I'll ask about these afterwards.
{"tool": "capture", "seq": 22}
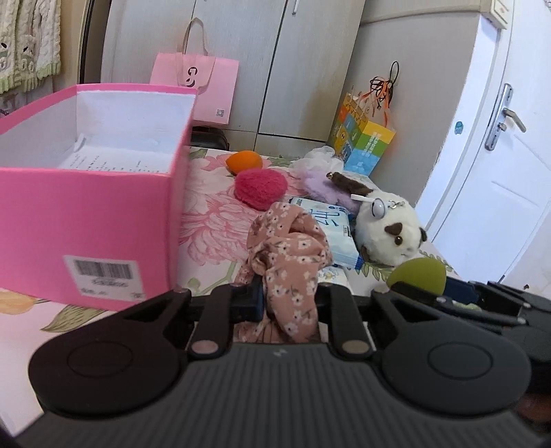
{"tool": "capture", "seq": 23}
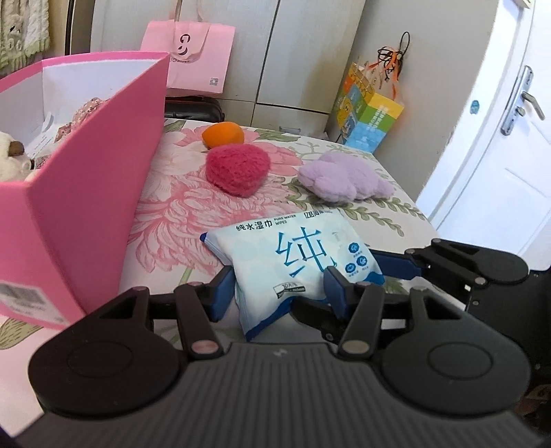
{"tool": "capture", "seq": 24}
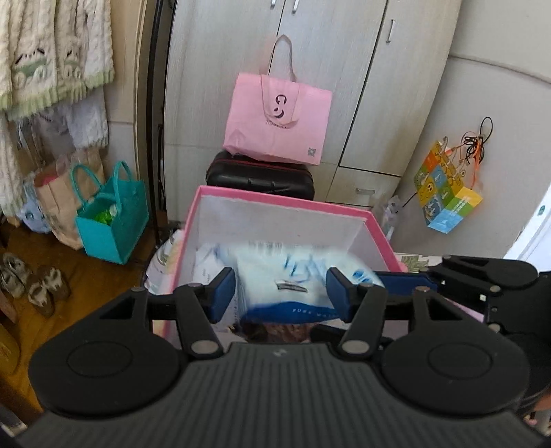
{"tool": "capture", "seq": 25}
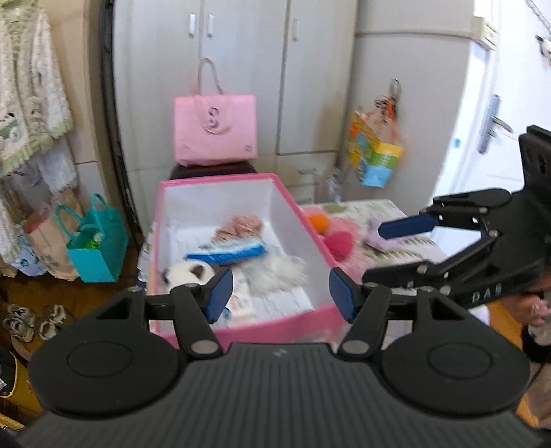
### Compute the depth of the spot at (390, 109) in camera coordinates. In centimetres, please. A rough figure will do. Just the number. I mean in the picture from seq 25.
84

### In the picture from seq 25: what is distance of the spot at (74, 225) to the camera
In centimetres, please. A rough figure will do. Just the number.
87

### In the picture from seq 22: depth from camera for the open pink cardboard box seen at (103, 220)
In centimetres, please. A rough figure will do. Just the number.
10

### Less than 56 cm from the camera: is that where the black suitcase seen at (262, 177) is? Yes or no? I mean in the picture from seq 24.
no

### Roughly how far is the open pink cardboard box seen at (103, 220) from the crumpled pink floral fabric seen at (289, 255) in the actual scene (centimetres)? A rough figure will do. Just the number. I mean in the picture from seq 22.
9

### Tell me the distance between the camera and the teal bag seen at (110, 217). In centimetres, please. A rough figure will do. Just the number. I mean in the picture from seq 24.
76

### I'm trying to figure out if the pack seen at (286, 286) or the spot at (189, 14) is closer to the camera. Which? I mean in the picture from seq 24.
pack seen at (286, 286)

